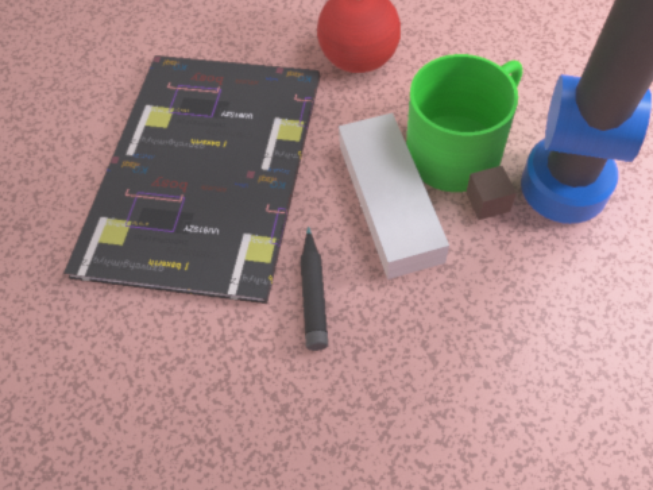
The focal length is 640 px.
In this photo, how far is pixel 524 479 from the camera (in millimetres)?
440

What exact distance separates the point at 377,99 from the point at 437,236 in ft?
0.583

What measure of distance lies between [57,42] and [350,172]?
1.149 ft

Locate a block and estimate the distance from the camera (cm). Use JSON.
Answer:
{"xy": [490, 192], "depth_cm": 51.9}

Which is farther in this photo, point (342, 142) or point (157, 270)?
point (342, 142)

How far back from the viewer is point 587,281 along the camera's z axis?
0.507m

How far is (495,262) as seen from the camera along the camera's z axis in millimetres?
520

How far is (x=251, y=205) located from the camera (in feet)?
1.802

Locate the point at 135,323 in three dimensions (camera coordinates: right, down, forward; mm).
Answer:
(-149, 61, 515)

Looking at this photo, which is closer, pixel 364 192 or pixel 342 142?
pixel 364 192

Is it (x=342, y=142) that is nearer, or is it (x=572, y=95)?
(x=572, y=95)

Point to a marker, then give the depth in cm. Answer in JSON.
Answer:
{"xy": [313, 296], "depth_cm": 49.8}

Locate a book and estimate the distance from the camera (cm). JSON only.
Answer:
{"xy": [200, 181], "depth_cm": 56.5}

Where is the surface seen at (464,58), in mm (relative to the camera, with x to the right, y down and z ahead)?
(115, -156, 528)

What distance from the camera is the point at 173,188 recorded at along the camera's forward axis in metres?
0.563

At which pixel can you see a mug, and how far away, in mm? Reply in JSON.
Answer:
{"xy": [460, 108], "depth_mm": 582}

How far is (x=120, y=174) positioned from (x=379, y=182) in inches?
9.02

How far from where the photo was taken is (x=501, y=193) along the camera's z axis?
1.698 ft

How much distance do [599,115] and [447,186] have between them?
0.496ft

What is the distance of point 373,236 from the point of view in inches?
21.06

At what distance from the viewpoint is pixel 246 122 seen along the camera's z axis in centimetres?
59.4
